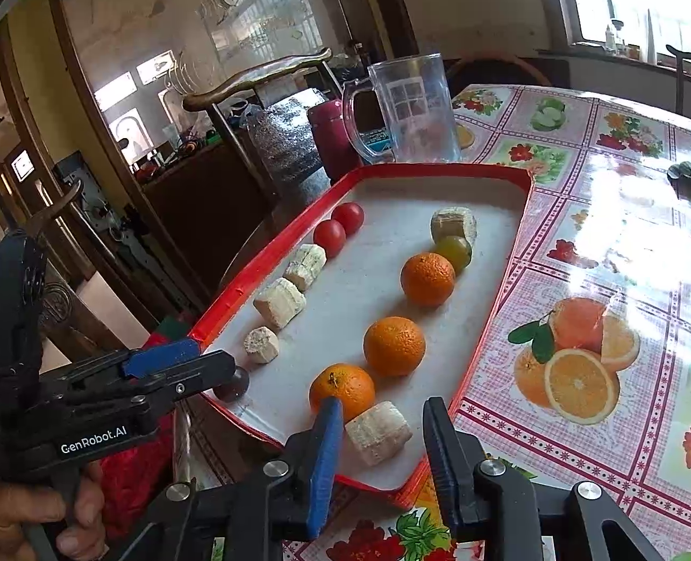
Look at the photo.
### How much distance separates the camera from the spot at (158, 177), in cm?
100.3 cm, roughly.

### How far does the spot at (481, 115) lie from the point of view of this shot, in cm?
Approximately 41.2 cm.

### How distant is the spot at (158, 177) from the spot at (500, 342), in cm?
I get 119.2 cm.

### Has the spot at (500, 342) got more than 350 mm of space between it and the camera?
No

